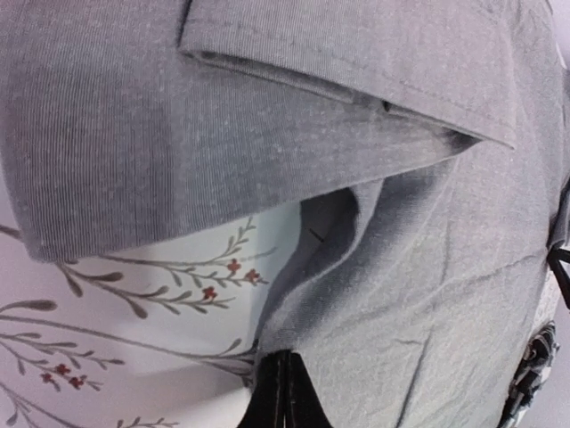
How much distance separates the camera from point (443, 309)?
14.2 centimetres

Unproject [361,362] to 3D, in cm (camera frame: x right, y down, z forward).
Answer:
(3.4, 6.5, 11.6)

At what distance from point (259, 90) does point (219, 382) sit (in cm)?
8.7

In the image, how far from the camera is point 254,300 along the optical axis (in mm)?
88

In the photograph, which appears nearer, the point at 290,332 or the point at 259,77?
the point at 259,77

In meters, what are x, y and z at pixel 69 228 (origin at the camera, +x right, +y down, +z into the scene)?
(-0.042, 0.004, 0.050)

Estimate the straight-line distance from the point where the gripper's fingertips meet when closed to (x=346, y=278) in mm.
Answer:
36

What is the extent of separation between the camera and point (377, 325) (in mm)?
115

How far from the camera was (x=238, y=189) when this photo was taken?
0.224ft

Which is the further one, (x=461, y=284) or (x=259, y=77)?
(x=461, y=284)

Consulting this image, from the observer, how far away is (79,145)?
49 millimetres

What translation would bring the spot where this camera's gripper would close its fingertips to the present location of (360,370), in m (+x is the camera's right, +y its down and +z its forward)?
(0.033, 0.018, 0.023)

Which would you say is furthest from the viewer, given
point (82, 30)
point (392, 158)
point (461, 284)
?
point (461, 284)

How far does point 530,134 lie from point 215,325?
10.77 inches

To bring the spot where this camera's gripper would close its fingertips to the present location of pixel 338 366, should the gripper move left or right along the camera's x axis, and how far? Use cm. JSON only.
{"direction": "right", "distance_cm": 2.2}

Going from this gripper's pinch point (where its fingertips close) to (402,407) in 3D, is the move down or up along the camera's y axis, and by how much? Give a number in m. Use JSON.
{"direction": "down", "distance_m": 0.065}

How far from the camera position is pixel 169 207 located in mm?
60

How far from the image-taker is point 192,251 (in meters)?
0.077

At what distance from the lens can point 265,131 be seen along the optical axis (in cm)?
6.9

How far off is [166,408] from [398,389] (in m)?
0.119

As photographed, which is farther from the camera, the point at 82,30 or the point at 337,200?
the point at 337,200

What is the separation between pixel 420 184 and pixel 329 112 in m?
0.054

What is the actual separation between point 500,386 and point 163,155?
1.498 ft

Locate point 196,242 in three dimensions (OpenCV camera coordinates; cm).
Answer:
(-2.3, 0.9, 7.7)

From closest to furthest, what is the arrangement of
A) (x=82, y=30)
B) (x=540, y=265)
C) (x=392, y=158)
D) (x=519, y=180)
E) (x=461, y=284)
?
(x=82, y=30) → (x=392, y=158) → (x=461, y=284) → (x=519, y=180) → (x=540, y=265)

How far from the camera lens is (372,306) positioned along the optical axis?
0.365 ft
